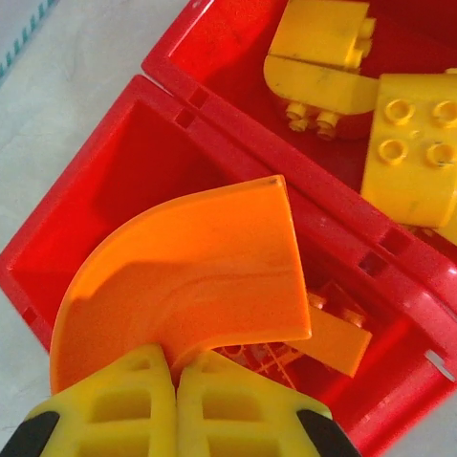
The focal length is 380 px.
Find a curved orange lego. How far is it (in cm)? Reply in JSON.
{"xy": [199, 274], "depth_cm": 8.4}
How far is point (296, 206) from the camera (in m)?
0.132
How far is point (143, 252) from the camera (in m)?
0.086
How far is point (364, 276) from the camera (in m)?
0.122
